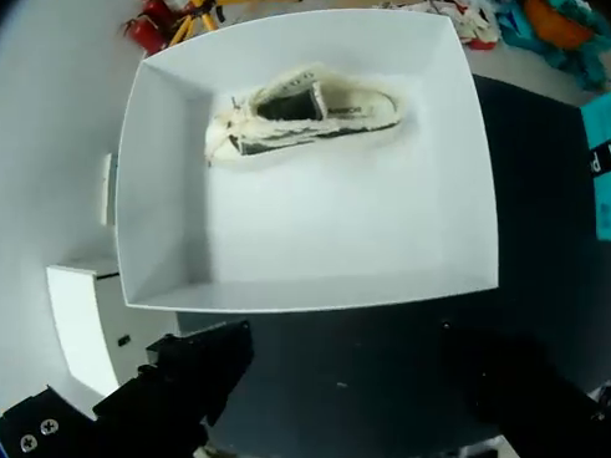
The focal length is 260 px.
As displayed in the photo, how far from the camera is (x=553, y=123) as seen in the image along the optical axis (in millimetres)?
286

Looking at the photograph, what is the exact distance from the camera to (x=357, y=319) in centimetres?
33.6

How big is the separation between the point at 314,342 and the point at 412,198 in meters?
0.238

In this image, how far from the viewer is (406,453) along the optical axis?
1.059 feet

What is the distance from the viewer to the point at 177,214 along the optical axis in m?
0.339

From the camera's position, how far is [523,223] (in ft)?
0.985

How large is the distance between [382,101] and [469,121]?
0.125 metres

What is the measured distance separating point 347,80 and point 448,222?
214 mm

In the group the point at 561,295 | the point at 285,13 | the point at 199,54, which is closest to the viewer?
the point at 199,54

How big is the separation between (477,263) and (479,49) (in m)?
1.381

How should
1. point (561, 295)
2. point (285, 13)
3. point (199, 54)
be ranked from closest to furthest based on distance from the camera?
1. point (199, 54)
2. point (561, 295)
3. point (285, 13)

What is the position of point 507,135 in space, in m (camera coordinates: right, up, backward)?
(0.309, 0.153, -0.304)

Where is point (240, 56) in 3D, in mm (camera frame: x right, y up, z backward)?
(-88, 210, -268)

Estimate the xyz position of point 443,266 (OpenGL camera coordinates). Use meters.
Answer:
(0.175, -0.049, -0.302)

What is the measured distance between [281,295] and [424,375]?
258 millimetres

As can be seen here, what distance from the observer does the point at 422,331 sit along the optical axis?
32.3 cm

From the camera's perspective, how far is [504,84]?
30.1 cm

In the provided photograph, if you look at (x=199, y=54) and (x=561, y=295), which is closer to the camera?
(x=199, y=54)

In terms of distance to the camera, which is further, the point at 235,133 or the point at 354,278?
the point at 354,278

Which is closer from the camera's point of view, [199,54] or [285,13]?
[199,54]

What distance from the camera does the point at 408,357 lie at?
32.5 cm

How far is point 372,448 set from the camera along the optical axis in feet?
1.090

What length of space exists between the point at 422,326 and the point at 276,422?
0.290 metres
